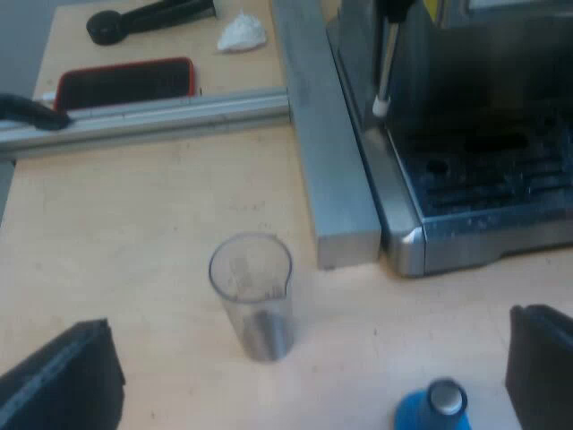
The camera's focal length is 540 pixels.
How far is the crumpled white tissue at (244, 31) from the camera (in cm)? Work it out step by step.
Actual span: about 5.0 cm
Edges: (221, 34), (264, 29)
Span in pixels = sqrt((264 - 221)^2 + (34 - 29)^2) = 43 px
Distance from the camera = focal length * actual span / span in pixels = 540 * 5.0 / 43 = 62.8 cm
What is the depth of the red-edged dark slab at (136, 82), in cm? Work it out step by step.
Actual span: about 14.8 cm
Edges: (56, 92), (194, 75)
Span in pixels = sqrt((194 - 56)^2 + (92 - 75)^2) = 139 px
Distance from the camera = focal length * actual span / span in pixels = 540 * 14.8 / 139 = 57.5 cm
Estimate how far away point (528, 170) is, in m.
0.443
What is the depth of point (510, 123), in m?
0.474
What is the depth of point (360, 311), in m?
0.438
